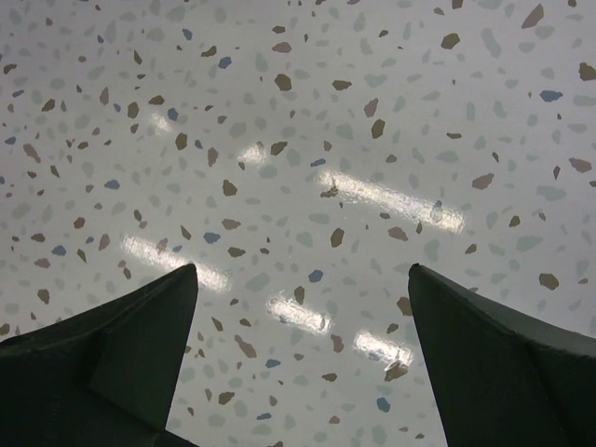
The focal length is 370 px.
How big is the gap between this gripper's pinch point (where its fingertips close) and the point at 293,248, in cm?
23.8

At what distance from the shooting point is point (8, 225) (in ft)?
1.44

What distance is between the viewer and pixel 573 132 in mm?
348

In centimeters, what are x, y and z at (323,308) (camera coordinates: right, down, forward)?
(1.9, 8.2, 38.1)

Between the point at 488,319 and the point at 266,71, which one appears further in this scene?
the point at 266,71

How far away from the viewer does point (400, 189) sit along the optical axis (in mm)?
372

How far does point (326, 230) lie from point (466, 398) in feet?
0.95

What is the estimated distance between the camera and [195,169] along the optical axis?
0.41 metres

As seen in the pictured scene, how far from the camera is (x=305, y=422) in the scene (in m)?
0.38

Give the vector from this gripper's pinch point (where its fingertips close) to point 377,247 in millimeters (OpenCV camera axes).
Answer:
(75, 0, 225)

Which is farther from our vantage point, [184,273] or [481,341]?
[184,273]

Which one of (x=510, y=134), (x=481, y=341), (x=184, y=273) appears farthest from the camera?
(x=510, y=134)

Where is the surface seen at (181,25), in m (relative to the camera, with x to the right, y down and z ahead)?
(-0.141, -0.230, 0.410)

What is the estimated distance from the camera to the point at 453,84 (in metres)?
0.37

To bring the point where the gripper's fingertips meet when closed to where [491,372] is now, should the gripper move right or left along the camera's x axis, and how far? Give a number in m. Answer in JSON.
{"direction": "right", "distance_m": 0.045}

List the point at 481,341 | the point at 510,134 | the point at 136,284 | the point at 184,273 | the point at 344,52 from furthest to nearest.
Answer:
the point at 136,284 → the point at 344,52 → the point at 510,134 → the point at 184,273 → the point at 481,341

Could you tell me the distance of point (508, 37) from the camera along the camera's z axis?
35.8 cm

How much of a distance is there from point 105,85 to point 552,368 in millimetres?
492

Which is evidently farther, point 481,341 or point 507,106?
point 507,106

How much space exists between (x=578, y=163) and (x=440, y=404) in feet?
1.11

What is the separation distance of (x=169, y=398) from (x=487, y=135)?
361 mm

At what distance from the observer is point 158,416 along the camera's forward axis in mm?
111

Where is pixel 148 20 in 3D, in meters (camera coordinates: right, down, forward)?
(-0.180, -0.240, 0.416)

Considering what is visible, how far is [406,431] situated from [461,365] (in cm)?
31.9

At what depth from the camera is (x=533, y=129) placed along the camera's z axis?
35.4 centimetres

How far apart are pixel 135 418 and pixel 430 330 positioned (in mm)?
95

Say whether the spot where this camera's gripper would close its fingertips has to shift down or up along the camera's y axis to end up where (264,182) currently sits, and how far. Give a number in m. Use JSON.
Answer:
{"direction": "up", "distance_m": 0.068}
